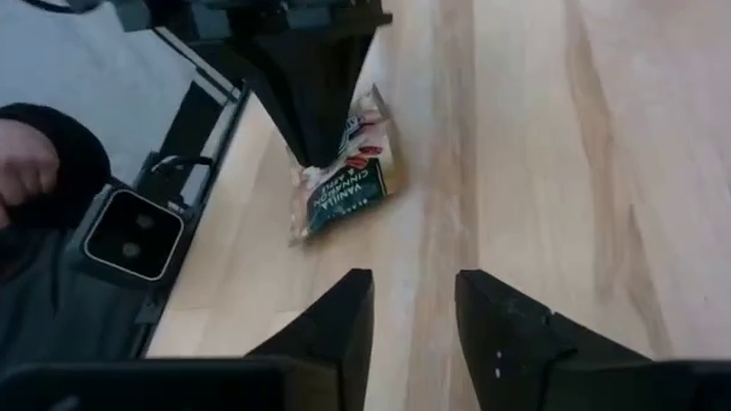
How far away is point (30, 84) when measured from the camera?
1.55 meters

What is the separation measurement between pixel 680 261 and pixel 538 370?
66 mm

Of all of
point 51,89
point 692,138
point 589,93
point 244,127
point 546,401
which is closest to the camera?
point 546,401

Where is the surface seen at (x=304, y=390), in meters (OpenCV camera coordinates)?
(-0.006, 0.020, 0.042)

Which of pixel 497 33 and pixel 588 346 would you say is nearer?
pixel 588 346

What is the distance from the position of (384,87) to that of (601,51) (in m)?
0.11

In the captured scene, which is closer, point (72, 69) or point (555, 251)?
point (555, 251)

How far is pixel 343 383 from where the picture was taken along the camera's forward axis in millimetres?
63

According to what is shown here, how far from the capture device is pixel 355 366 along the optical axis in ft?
0.24

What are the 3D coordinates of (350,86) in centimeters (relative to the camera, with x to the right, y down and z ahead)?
(-0.7, -5.6, 18.7)

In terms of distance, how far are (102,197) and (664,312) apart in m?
0.25

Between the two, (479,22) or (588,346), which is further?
(479,22)

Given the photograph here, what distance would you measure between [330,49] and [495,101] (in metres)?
0.07

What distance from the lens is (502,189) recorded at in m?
0.14

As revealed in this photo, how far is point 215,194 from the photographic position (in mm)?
266

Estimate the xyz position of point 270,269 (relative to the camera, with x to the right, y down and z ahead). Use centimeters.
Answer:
(-4.5, 3.1, 19.2)

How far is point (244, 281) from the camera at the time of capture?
0.20m

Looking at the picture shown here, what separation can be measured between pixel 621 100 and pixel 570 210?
0.05 meters

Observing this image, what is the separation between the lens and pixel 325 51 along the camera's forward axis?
0.17 metres

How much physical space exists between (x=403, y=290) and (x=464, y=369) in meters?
0.04

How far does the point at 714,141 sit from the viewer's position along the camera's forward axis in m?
0.11

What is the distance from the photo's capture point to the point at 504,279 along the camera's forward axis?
4.85 inches

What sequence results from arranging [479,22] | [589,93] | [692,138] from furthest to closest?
[479,22], [589,93], [692,138]
